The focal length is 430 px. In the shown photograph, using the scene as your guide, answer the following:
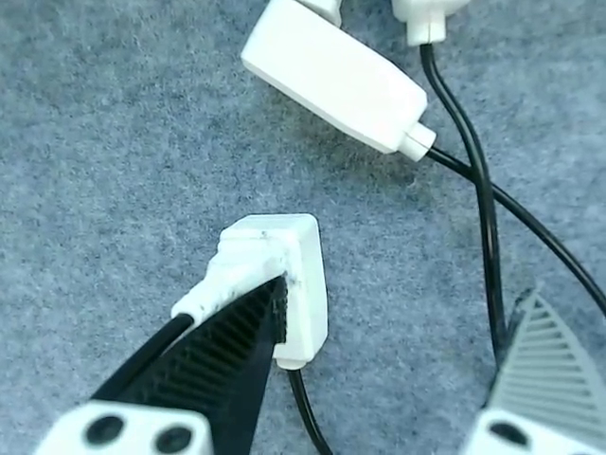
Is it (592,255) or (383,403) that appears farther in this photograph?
(383,403)

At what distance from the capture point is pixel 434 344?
155mm

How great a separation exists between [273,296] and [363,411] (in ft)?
0.26

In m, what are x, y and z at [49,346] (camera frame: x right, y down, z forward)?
(-0.112, 0.052, 0.189)

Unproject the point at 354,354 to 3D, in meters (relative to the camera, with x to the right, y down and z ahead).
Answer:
(0.019, 0.048, 0.162)

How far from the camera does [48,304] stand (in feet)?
0.60

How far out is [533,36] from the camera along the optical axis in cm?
12.1

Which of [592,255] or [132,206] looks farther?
[132,206]

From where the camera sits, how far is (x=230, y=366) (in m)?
0.10

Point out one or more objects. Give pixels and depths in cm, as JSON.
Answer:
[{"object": "table", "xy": [114, 142], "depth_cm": 15.4}]

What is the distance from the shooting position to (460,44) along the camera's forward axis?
0.12m

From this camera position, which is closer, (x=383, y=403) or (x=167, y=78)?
(x=167, y=78)

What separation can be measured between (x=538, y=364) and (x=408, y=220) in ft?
0.21

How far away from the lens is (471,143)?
0.11 m

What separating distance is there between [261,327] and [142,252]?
7.9 centimetres

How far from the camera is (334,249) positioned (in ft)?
0.50

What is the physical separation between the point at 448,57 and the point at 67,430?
0.426 feet

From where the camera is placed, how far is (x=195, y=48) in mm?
139
